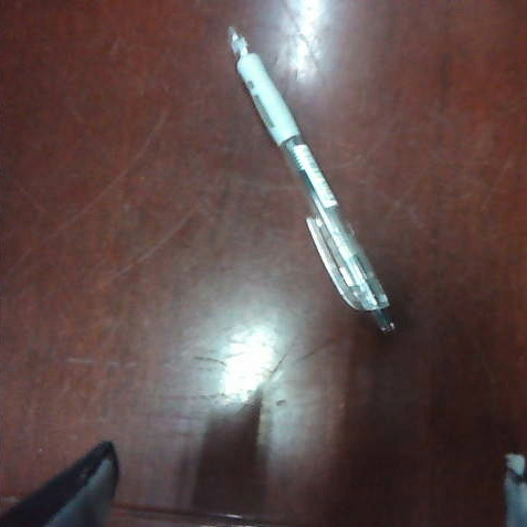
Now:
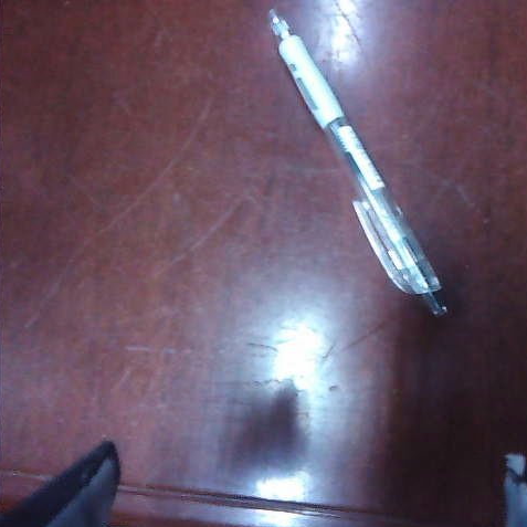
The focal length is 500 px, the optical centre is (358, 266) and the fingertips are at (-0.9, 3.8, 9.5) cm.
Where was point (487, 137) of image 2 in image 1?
[437, 162]
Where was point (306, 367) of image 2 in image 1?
[254, 381]
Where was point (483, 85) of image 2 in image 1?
[434, 113]
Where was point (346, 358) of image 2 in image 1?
[294, 372]
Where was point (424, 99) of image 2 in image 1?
[378, 122]
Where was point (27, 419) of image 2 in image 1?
out of view
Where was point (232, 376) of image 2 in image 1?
[178, 390]
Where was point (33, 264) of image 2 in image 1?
out of view
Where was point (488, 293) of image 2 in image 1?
[434, 310]
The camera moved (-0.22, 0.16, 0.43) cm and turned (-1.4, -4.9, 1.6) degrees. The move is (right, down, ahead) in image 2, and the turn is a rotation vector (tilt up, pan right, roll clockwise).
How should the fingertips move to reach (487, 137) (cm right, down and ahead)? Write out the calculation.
Same point in image 1: (437, 162)
Lens distortion: small
Without the rotation = (437, 162) rotated by (1.4, 4.9, -1.6) degrees = (479, 144)
Disparity in x = 479 - 487 = -8 px, too small to triangulate
Depth by eye ≈ 20.0 cm
Right of the camera = (x - centre x) * depth / focal length = (487 - 358) * 20.0 / 500 = 5.2 cm
Down from the camera = (y - centre y) * depth / focal length = (137 - 266) * 20.0 / 500 = -5.2 cm
From the fingertips = (right, down, depth) - fingertips = (5.2, -5.2, 20.0) - (-0.9, 3.8, 9.5) = (6.1, -9.0, 10.5) cm
Between the fingers? no
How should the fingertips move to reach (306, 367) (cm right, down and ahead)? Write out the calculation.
Same point in image 1: (254, 381)
Lens distortion: small
Without the rotation = (254, 381) rotated by (1.4, 4.9, -1.6) degrees = (301, 369)
Disparity in x = 301 - 306 = -5 px, too small to triangulate
Depth by eye ≈ 19.1 cm
Right of the camera = (x - centre x) * depth / focal length = (306 - 358) * 19.1 / 500 = -2.0 cm
Down from the camera = (y - centre y) * depth / focal length = (367 - 266) * 19.1 / 500 = 3.9 cm
From the fingertips = (right, down, depth) - fingertips = (-2.0, 3.9, 19.1) - (-0.9, 3.8, 9.5) = (-1.1, 0.1, 9.6) cm
Between the fingers? no
